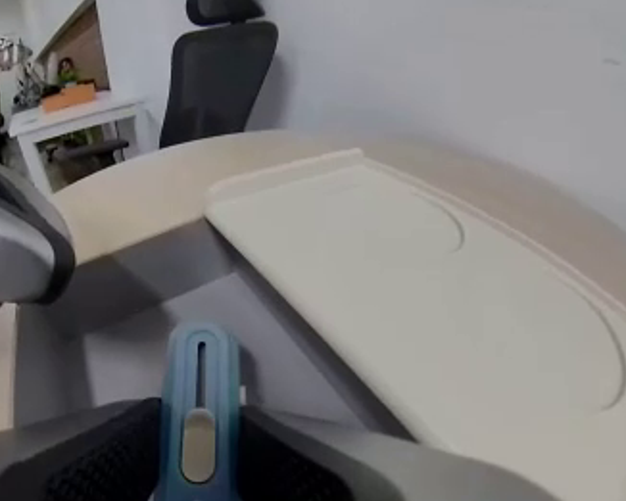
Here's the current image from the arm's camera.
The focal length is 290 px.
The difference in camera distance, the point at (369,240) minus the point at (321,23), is -51.8 cm.
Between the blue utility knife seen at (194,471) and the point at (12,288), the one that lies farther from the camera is the blue utility knife seen at (194,471).
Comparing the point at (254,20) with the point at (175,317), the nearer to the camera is the point at (175,317).
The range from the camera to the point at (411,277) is 15.9 cm.
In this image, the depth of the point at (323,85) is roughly 79.6 cm.
